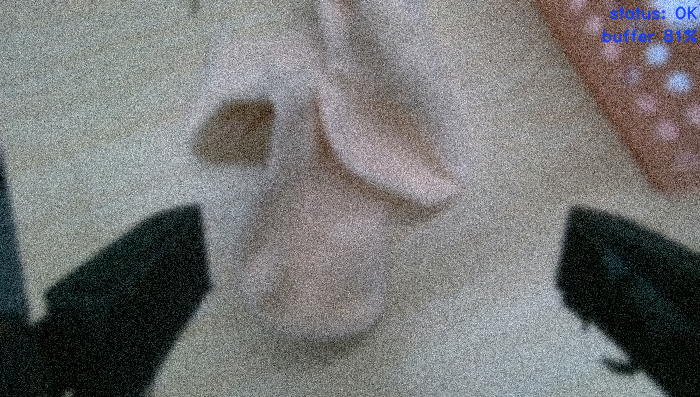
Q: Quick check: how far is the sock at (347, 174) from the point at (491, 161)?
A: 2.8 inches
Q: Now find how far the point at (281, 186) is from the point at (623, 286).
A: 4.9 inches
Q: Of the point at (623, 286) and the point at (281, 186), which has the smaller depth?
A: the point at (623, 286)
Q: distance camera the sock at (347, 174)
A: 6.8 inches
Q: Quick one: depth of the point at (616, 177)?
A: 6.9 inches
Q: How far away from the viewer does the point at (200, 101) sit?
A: 7.2 inches
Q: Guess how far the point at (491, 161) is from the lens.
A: 7.0 inches
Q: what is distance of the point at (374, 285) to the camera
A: 6.3 inches
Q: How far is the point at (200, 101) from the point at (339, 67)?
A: 2.9 inches
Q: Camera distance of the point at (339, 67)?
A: 6.6 inches
